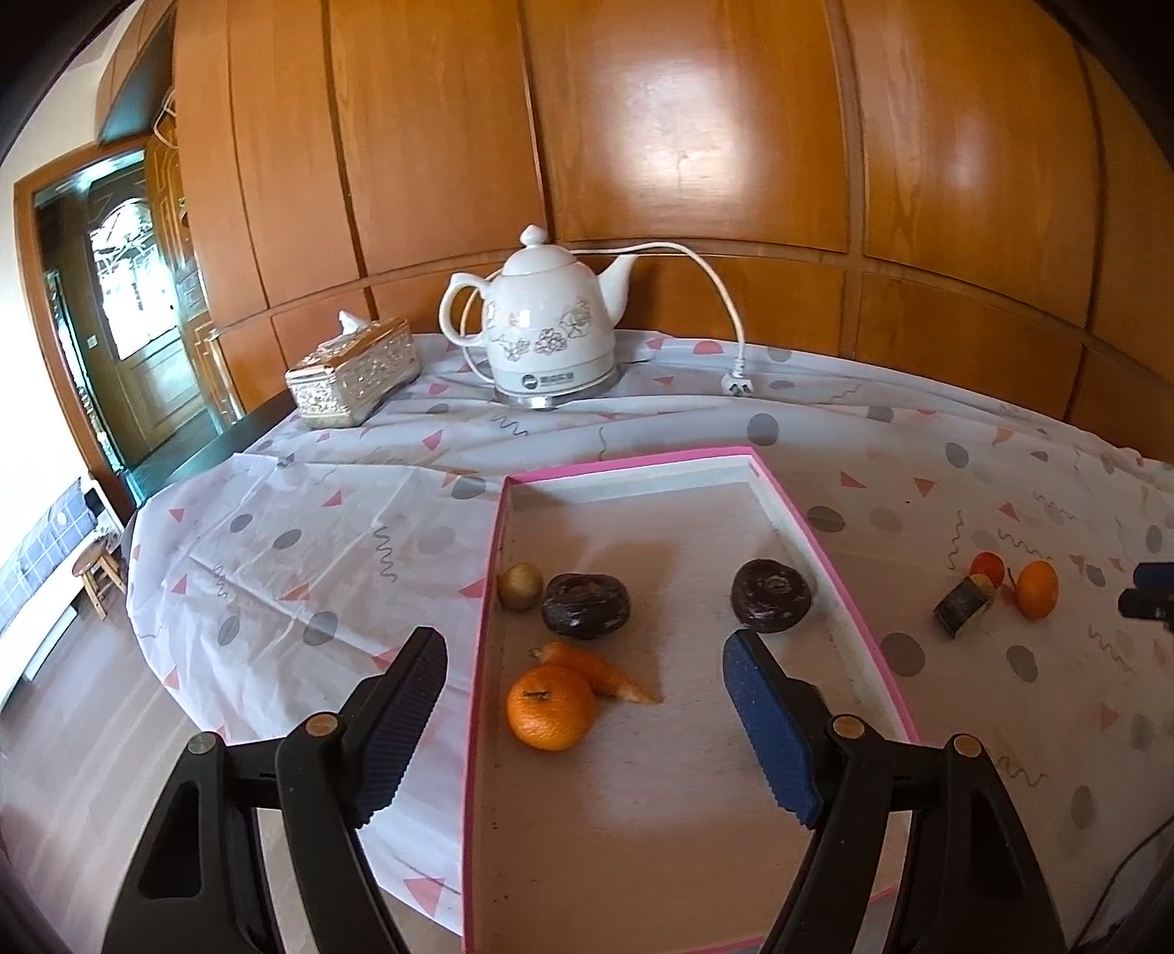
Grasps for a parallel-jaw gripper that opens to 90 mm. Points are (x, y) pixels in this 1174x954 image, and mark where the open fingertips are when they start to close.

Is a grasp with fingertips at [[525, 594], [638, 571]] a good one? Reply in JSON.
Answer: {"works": false, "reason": "slips"}

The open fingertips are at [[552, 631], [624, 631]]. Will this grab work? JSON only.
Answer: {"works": false, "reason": "too_narrow"}

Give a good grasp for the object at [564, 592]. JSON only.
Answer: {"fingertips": [[526, 629], [649, 607]]}

